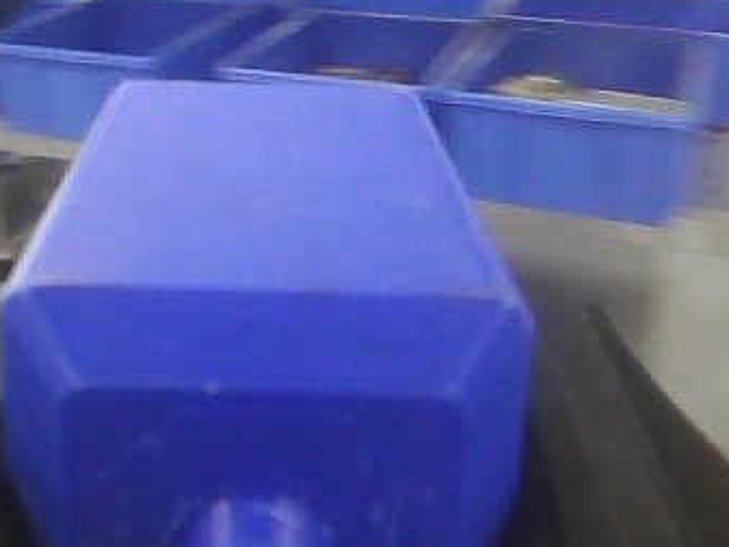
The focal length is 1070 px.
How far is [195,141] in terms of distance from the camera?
0.115 meters

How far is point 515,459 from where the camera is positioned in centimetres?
9.4

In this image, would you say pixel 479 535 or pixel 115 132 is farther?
pixel 115 132

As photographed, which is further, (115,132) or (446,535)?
(115,132)

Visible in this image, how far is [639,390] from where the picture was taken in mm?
103

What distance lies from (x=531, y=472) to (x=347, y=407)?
19 millimetres

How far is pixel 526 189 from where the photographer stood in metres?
1.662

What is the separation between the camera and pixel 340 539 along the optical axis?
0.088 metres

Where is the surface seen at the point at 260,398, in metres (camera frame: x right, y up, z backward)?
(-0.008, -0.010, -0.083)

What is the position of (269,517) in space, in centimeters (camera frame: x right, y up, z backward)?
(-0.7, -1.9, -8.5)

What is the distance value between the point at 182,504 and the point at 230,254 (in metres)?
0.021

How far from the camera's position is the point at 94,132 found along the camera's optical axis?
0.388 feet

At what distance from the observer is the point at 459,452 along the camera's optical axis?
86 millimetres

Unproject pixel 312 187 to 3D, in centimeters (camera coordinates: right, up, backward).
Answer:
(-0.5, 0.8, -10.6)

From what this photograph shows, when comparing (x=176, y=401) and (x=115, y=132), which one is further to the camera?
(x=115, y=132)

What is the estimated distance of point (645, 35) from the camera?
1948 millimetres

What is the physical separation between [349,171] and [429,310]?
2.6cm

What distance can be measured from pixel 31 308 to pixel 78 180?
0.080ft

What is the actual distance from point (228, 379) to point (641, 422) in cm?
3.7

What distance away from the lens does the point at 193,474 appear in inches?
3.33
